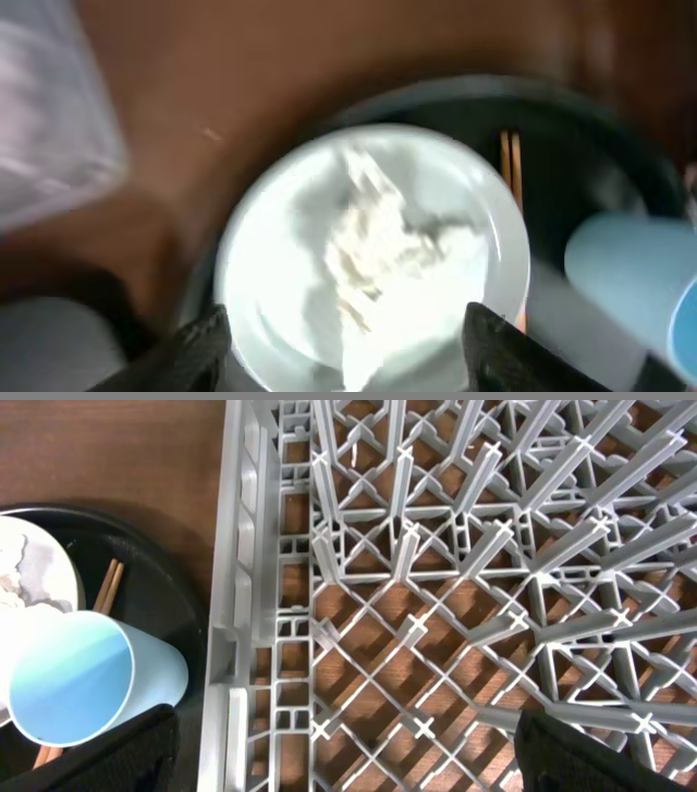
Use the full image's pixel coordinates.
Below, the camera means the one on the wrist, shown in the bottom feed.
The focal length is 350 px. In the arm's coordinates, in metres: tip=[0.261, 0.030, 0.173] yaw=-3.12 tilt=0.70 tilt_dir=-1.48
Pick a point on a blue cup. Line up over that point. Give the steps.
Blue cup: at (77, 688)
Spot straight below the gripper: (360, 704)
Error right in the picture ~ -0.191 m
Error up in the picture ~ 0.009 m
Picture right, in the arm's axes = (cos(yaw), sin(yaw)) = (cos(-3.12), sin(-3.12)) = (-1.000, -0.022)
Picture up, in the arm's axes = (-sin(yaw), cos(yaw)) = (0.022, -1.000)
Move = error right * picture right + error up * picture up = -0.191 * (-1.000, -0.022) + 0.009 * (0.022, -1.000) = (0.191, -0.005) m
New position = tip + move = (0.261, 0.030) + (0.191, -0.005) = (0.452, 0.025) m
Distance to move = sqrt(0.191**2 + (-0.005)**2) = 0.191 m
Lined up already (within 0.02 m)? 0.191 >= 0.02, so no
